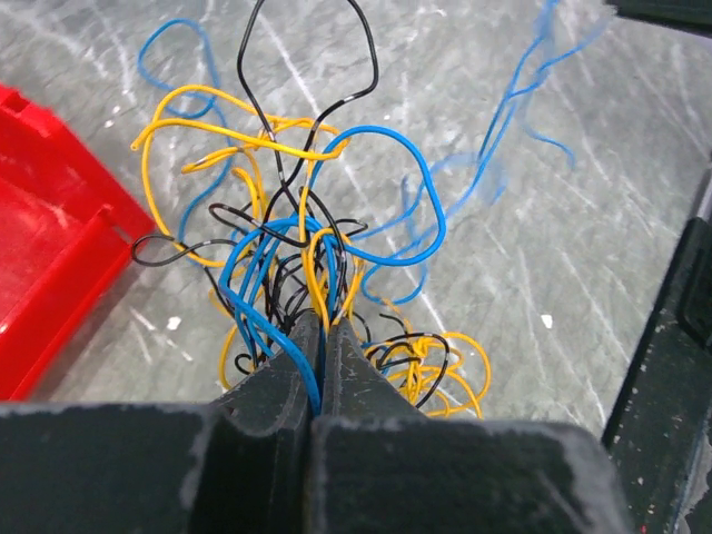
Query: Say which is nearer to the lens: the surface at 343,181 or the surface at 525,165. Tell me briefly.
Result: the surface at 343,181
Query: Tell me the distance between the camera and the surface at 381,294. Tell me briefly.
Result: Estimated at 29.7 centimetres.
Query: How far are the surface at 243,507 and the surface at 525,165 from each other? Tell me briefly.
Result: Looks like 37.5 centimetres.
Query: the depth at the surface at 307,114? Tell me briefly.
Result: Roughly 32.1 centimetres.
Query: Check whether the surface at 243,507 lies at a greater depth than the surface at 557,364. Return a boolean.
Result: False
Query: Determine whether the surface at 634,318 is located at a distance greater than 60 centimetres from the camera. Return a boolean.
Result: False
